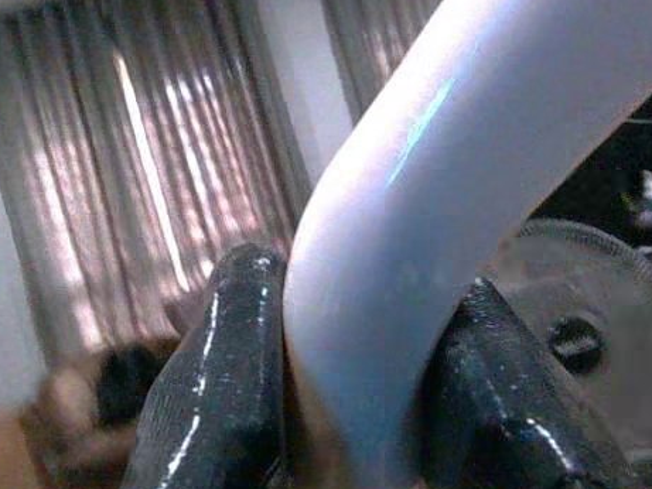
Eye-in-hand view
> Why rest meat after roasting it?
Resting helps the meat keep its juices when it is cut.
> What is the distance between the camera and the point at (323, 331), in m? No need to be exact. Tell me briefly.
The depth of the point at (323, 331) is 0.07 meters.
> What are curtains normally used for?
They cover windows to block light and give privacy.
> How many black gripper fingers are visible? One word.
Two
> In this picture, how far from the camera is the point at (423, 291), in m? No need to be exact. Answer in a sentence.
The z-distance from the camera to the point at (423, 291) is 0.06 meters.
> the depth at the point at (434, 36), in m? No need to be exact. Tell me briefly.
The scene depth at the point at (434, 36) is 0.06 meters.
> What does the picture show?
Two dark gripper fingers are around a smooth, pale, bent object, with curtains and a round grey object behind.
